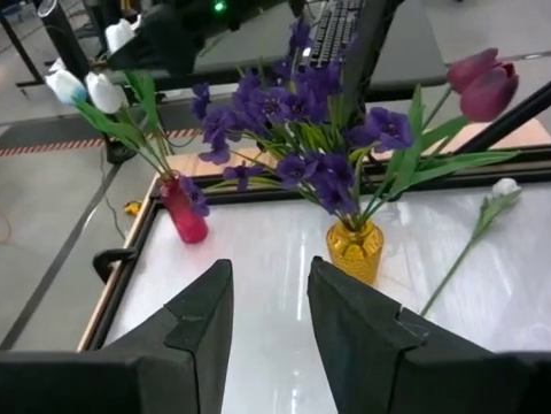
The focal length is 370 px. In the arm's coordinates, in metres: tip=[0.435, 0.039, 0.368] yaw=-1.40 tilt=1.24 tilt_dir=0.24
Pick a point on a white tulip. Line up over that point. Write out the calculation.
White tulip: pixel (106, 92)
Spot straight below the gripper: below the picture
Gap right in the picture ~ -0.169 m
Gap up in the picture ~ 0.328 m
Picture right, in the arm's axes = (cos(yaw), sin(yaw)) = (cos(-1.40), sin(-1.40)) = (0.170, -0.985)
Picture up, in the arm's axes = (-sin(yaw), cos(yaw)) = (0.985, 0.170)
Move = gap right * picture right + gap up * picture up = -0.169 * (0.170, -0.985) + 0.328 * (0.985, 0.170) = (0.294, 0.222) m
New position = tip + move = (0.435, 0.039) + (0.294, 0.222) = (0.729, 0.261) m
Distance to move = sqrt(0.294**2 + 0.222**2) = 0.368 m
Already lined up (within 0.02 m)? 0.368 >= 0.02, so no
